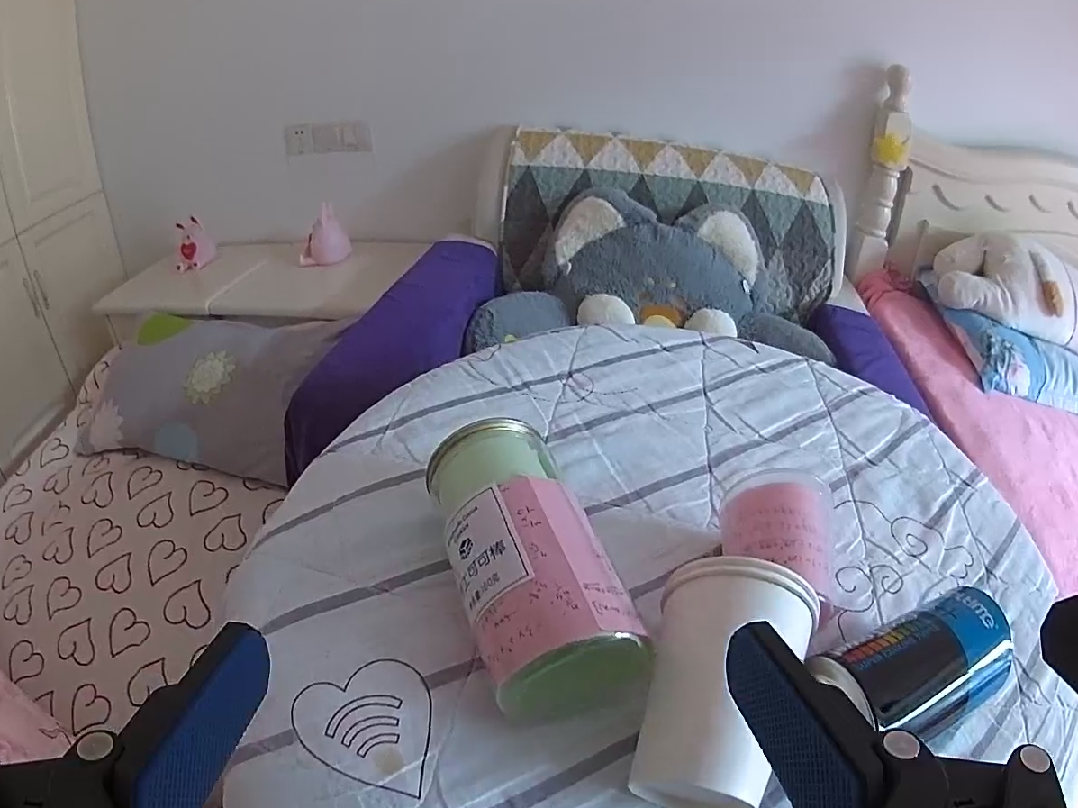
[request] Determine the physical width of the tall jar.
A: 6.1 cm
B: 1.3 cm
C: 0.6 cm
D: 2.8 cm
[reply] A
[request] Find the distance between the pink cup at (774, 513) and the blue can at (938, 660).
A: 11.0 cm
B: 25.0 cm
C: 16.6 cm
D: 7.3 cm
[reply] A
